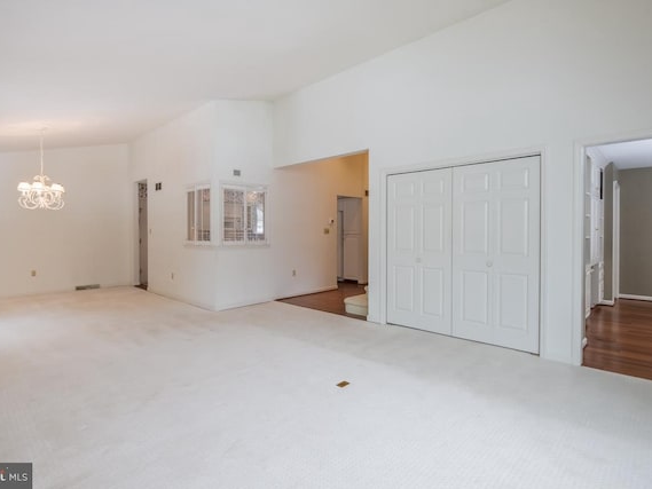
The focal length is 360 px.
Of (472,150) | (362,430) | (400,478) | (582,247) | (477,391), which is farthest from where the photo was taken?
(472,150)

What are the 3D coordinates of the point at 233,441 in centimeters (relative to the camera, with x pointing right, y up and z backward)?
(-57, -120, -221)

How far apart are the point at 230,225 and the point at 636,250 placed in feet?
24.5

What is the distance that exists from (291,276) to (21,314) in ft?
14.4

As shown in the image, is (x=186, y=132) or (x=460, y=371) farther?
(x=186, y=132)

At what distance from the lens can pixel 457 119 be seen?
4215mm

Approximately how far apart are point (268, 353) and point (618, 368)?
10.9 feet

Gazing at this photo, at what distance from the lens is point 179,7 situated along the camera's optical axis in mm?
3150

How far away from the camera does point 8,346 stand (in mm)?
4028

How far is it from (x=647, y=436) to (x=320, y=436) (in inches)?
79.7

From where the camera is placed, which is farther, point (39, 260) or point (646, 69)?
point (39, 260)

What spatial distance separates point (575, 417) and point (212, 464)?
7.83 ft

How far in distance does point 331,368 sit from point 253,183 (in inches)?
156

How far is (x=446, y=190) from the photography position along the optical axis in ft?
14.4

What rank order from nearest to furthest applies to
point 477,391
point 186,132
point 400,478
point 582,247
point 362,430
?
point 400,478 < point 362,430 < point 477,391 < point 582,247 < point 186,132

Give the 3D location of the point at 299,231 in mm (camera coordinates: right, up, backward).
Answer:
(-523, 250, -7187)

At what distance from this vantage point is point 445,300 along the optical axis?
14.6ft

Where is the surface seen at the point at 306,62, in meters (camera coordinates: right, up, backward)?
(-0.26, 2.43, -4.84)

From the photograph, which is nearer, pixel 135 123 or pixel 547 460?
pixel 547 460

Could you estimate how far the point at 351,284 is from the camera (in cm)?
879

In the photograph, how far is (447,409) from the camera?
2.62 m

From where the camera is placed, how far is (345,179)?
8.16 meters

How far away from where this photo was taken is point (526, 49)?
3.71 meters
